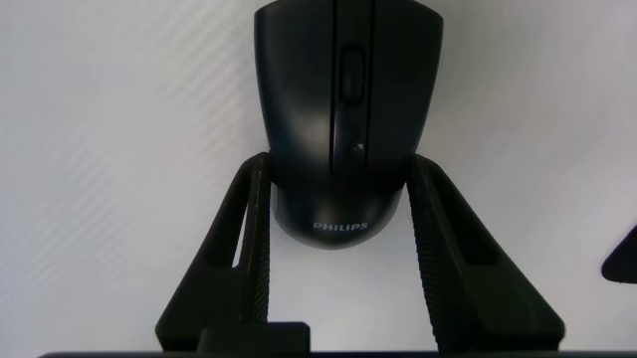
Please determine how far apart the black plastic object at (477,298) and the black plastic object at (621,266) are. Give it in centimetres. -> 19.4 cm
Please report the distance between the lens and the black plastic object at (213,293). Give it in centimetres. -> 7.3 cm
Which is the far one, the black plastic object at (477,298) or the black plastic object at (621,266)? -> The black plastic object at (621,266)
